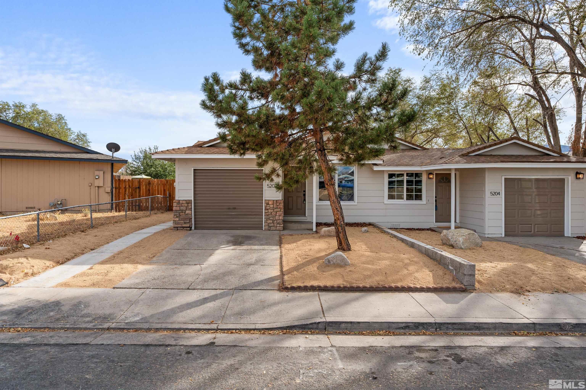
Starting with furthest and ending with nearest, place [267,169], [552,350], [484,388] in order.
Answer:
1. [267,169]
2. [552,350]
3. [484,388]

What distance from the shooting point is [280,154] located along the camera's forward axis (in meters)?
7.39

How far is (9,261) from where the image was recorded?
6.77 m

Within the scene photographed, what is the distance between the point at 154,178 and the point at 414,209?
2178cm

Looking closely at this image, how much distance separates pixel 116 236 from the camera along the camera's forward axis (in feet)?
33.3

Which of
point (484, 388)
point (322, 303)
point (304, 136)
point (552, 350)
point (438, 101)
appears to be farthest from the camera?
point (438, 101)

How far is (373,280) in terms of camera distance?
6098 mm

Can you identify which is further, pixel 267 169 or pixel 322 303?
pixel 267 169

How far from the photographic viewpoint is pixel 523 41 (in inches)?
637

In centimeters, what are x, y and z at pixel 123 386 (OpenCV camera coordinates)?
(-156, 177, 306)

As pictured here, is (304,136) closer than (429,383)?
No

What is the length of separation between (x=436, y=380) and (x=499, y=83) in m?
19.7

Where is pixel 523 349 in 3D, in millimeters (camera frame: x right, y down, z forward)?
(2753, 1847, 3971)

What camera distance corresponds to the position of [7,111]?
31984mm

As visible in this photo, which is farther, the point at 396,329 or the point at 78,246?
the point at 78,246

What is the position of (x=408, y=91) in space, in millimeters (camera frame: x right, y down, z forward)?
(2589, -2324, 7445)

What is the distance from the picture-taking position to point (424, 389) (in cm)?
308

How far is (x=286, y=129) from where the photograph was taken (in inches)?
291

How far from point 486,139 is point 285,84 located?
23.9m

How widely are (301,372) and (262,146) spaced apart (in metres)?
5.05

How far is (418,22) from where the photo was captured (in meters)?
15.5

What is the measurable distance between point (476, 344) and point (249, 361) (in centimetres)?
279

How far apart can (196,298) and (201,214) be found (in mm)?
6528
